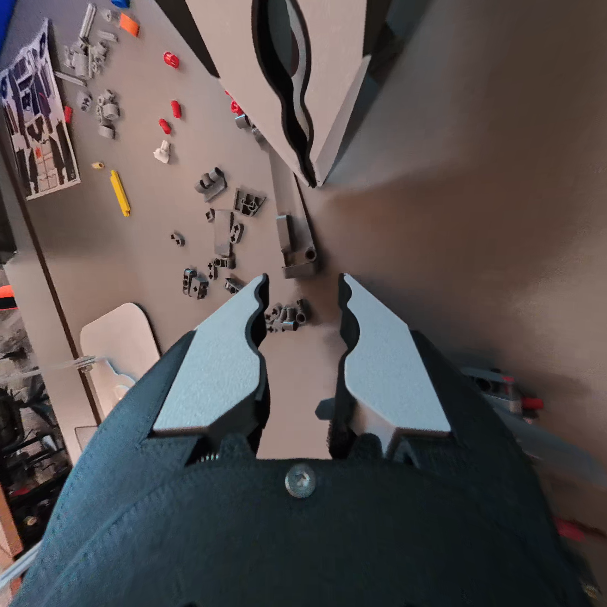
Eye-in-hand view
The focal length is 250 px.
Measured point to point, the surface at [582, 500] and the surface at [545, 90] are 17.9cm apart.
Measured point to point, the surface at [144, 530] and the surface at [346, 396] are 4.9cm apart.
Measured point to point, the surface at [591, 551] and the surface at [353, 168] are 22.0cm apart.
